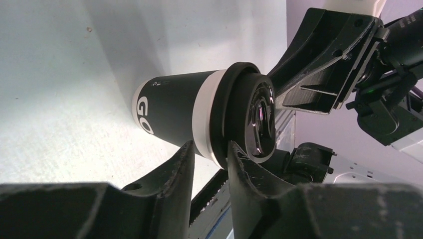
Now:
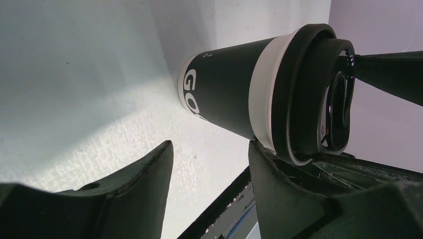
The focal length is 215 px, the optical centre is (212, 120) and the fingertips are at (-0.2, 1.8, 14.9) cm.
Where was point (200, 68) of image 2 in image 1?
[150, 97]
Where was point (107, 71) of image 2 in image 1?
[57, 101]
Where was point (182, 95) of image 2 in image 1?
[136, 117]
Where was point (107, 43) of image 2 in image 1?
[55, 76]
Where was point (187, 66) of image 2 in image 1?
[139, 92]
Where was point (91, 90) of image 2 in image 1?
[44, 119]
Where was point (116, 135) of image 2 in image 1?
[74, 156]
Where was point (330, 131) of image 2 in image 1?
[259, 143]
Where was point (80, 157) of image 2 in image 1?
[38, 180]
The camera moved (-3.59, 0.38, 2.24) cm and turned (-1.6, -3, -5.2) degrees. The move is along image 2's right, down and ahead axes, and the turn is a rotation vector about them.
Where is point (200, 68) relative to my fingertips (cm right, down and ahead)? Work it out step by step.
Same point in image 1: (150, 97)
Lens distortion: small
With the camera's turn undone = (150, 97) rotated by (1.6, 3, 5.2) degrees = (164, 86)
Parallax in x = 164 - 200 = -36 px
Pixels from centre = 164 - 212 = -48 px
Depth = (focal length × move right - pixels from centre × move ahead) / parallax = (215 × (-3.59) - (-48) × 2.24) / (-36) = (-771.85 - (-107.52)) / (-36) = -664.33 / (-36) = 18.5 cm
Right of the camera = (x - centre x) × depth / focal length = (200 - 212) × 18.5 / 215 = -1.0 cm
Down from the camera = (y - centre y) × depth / focal length = (68 - 120) × 18.5 / 215 = -4.5 cm
Offset = (right, down, depth) - fingertips = (-1.0, -4.5, 18.5) - (-0.2, 1.8, 14.9) = (-0.8, -6.3, 3.6) cm
Between the fingers? no
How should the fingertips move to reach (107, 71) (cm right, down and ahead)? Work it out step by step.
Same point in image 1: (57, 101)
Lens distortion: small
With the camera's turn undone = (57, 101) rotated by (1.6, 3, 5.2) degrees = (75, 83)
Parallax in x = 75 - 107 = -32 px
Pixels from centre = 75 - 212 = -137 px
Depth = (focal length × move right - pixels from centre × move ahead) / parallax = (215 × (-3.59) - (-137) × 2.24) / (-32) = (-771.85 - (-306.88)) / (-32) = -464.97 / (-32) = 14.5 cm
Right of the camera = (x - centre x) × depth / focal length = (107 - 212) × 14.5 / 215 = -7.1 cm
Down from the camera = (y - centre y) × depth / focal length = (71 - 120) × 14.5 / 215 = -3.3 cm
Offset = (right, down, depth) - fingertips = (-7.1, -3.3, 14.5) - (-0.2, 1.8, 14.9) = (-6.9, -5.1, -0.4) cm
Between the fingers? no
